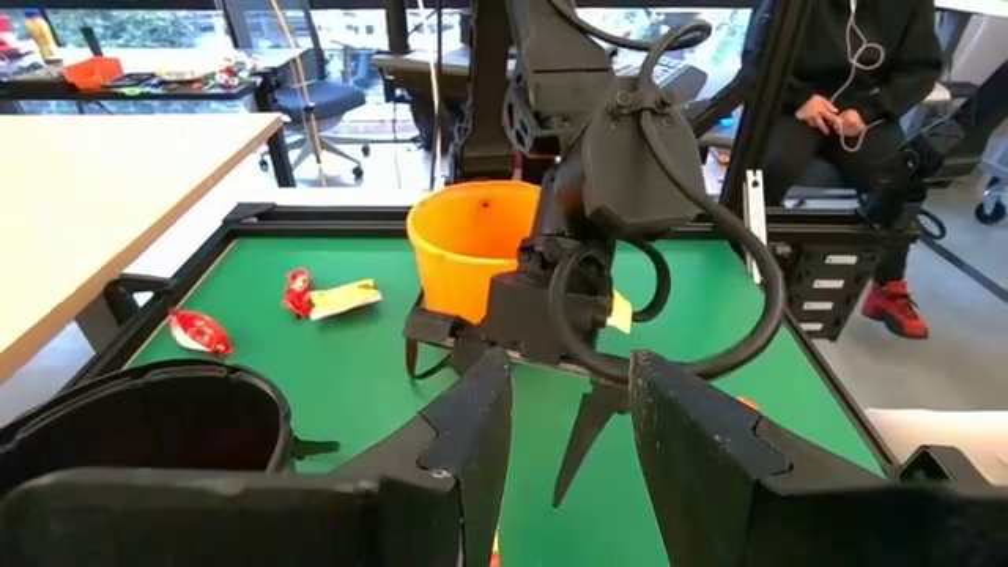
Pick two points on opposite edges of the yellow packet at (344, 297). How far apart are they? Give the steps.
Real span: about 7.6 cm
Opposite edges: (312, 306), (378, 289)
Apparent span = sqrt((378 - 312)^2 + (306 - 289)^2) = 68 px
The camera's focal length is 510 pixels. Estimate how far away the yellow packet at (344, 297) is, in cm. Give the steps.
Depth = focal length * real span / apparent span = 510 * 7.6 / 68 = 57.0 cm
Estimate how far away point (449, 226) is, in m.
0.57
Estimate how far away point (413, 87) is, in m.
1.09
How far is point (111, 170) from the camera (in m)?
0.88
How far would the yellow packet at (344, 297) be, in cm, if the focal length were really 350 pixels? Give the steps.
Depth = focal length * real span / apparent span = 350 * 7.6 / 68 = 39.1 cm
